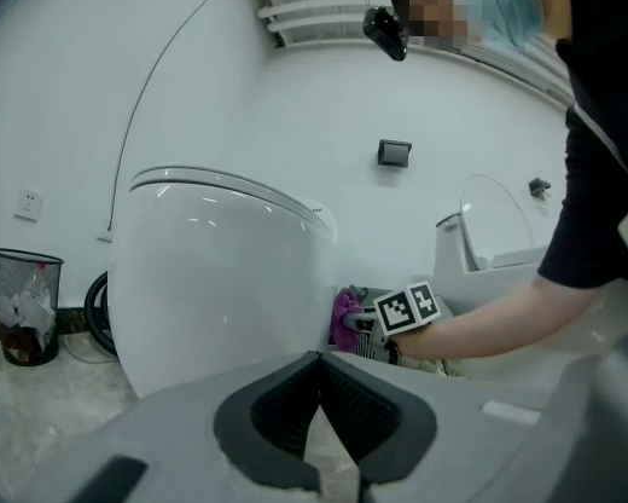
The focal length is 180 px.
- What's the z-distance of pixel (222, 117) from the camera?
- 1.036 metres
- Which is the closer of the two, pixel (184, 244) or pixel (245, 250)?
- Pixel (184, 244)
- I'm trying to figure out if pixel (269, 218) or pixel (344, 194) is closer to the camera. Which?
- Pixel (269, 218)
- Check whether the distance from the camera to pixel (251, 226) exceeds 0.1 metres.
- Yes
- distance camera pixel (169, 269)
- 0.158 metres
